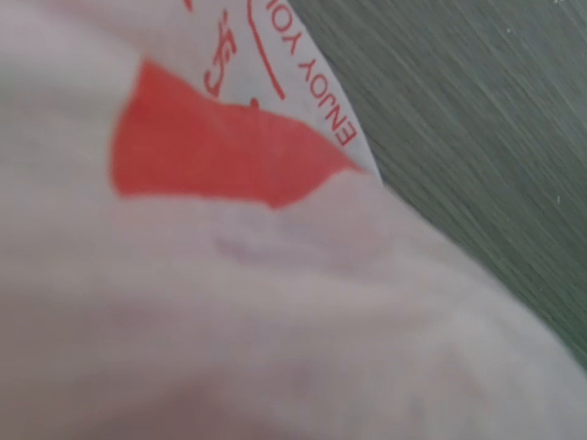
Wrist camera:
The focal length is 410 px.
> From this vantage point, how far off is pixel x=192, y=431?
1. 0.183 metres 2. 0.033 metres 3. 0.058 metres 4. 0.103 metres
4
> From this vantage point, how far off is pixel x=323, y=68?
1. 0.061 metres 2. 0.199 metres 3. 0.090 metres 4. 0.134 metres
4
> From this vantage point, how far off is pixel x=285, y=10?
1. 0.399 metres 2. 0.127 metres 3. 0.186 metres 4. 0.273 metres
2
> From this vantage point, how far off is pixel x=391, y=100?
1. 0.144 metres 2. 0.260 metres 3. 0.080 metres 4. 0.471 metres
1
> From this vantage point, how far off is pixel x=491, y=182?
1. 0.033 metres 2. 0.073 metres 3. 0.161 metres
3
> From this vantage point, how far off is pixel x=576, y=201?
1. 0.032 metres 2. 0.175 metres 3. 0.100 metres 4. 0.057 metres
2
